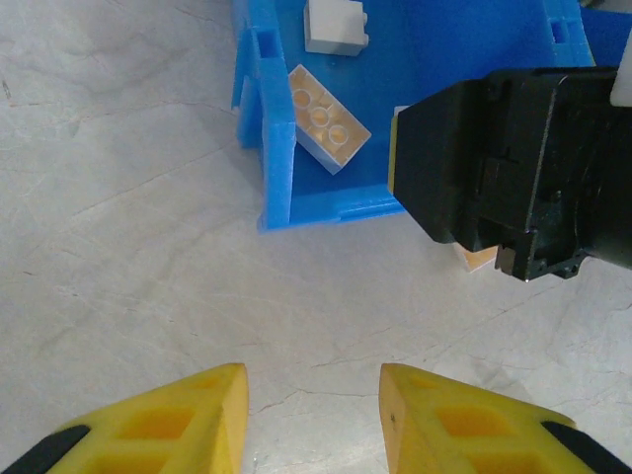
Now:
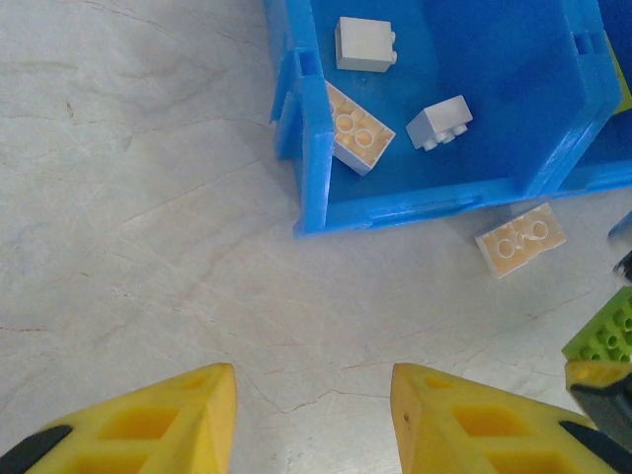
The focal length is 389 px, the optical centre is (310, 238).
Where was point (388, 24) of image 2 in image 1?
[360, 4]
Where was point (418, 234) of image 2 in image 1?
[389, 227]
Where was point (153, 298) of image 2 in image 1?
[106, 298]
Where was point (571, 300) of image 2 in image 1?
[540, 293]
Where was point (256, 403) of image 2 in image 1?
hidden
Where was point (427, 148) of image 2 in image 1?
hidden
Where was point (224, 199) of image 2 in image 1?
[184, 191]
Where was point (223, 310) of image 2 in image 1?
[184, 309]
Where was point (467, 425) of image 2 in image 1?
on the gripper
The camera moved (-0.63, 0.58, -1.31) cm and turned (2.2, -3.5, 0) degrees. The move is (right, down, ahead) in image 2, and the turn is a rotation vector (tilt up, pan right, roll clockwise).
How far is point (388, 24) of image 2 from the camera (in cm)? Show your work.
Match in image 1: (360, 4)
Lens distortion: small
Corrected for the turn = (360, 4) rotated by (-2.2, 3.5, 0) degrees = (383, 22)
Disparity in x = 383 - 388 = -5 px, too small to triangulate
Depth by eye ≈ 28.0 cm
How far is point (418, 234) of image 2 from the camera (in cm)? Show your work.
Match in image 1: (389, 227)
Lens distortion: small
Corrected for the turn = (389, 227) rotated by (-2.2, 3.5, 0) degrees = (414, 242)
Disparity in y = 242 - 234 = 8 px, too small to triangulate
Depth by eye ≈ 28.5 cm
